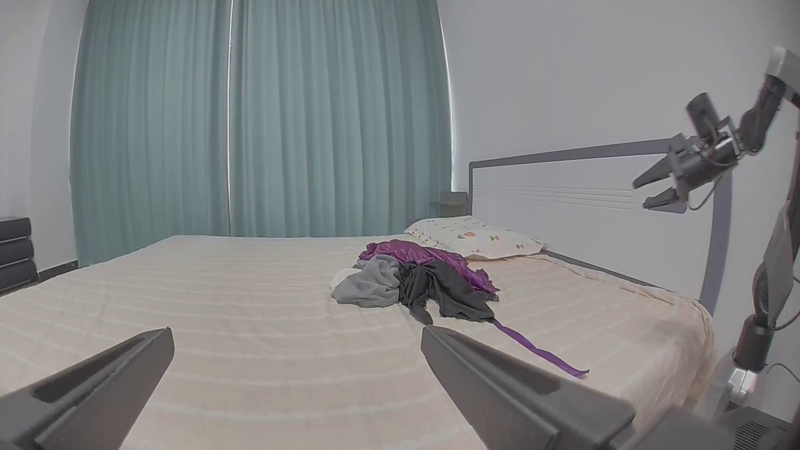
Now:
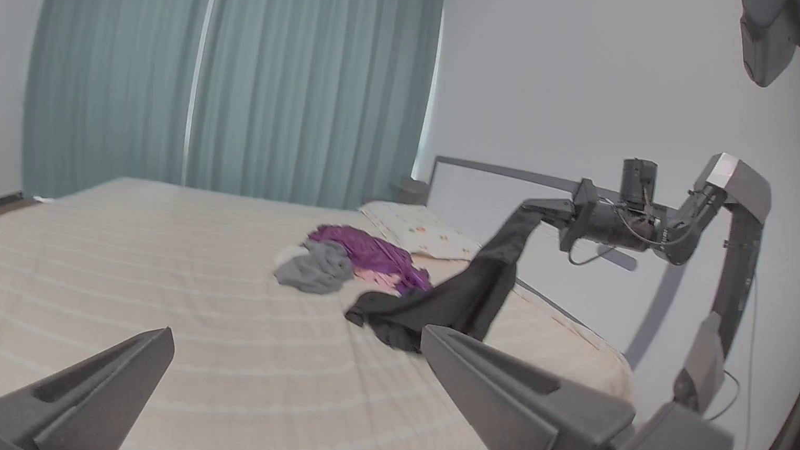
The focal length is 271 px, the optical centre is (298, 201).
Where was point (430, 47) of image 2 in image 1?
[438, 62]
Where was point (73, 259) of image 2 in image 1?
[137, 304]
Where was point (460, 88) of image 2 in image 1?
[476, 92]
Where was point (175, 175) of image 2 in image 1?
[222, 229]
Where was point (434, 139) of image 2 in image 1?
[464, 148]
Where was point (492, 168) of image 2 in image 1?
[525, 158]
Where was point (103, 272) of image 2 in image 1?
[167, 311]
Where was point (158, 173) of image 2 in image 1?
[207, 230]
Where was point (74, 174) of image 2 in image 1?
[126, 240]
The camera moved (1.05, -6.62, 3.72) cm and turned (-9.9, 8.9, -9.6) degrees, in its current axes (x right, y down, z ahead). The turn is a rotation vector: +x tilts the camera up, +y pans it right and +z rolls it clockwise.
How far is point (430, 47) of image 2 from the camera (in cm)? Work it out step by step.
Match in image 1: (438, 62)
Lens distortion: too large to triangulate
Estimated depth ~ 176.9 cm
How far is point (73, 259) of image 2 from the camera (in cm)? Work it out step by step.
Match in image 1: (137, 304)
Lens distortion: too large to triangulate
Estimated depth ~ 59.0 cm
